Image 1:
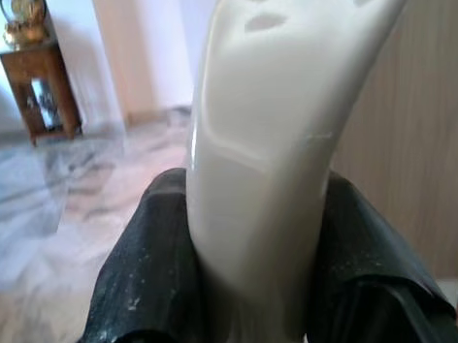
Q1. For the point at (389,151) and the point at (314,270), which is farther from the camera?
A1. The point at (389,151)

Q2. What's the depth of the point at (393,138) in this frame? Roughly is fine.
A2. ~91 centimeters

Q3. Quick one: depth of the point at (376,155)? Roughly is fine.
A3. ~93 centimeters

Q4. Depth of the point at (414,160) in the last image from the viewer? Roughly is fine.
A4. ~93 centimeters

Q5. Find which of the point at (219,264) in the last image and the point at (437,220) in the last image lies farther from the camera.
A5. The point at (437,220) in the last image

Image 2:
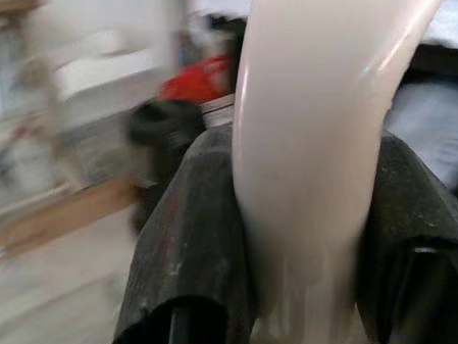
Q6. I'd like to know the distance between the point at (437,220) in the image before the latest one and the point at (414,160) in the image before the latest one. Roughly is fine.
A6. ~19 centimeters

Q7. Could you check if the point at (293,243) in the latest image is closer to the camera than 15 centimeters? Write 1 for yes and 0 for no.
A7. 1

